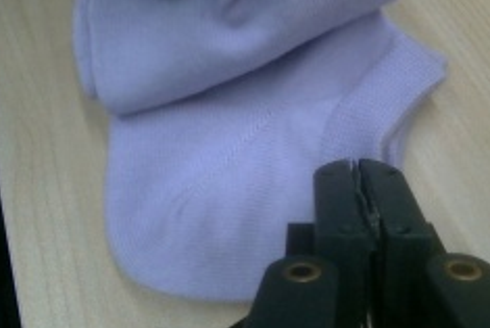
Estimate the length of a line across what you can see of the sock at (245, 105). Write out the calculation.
True size ≈ 9.1 cm
Edge pixels: (112, 130), (442, 70)
Apparent size = √((442 − 112)² + (130 − 70)²) = 335 px
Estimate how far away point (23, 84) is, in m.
0.14
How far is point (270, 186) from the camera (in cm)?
10.3
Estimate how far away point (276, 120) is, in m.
0.11
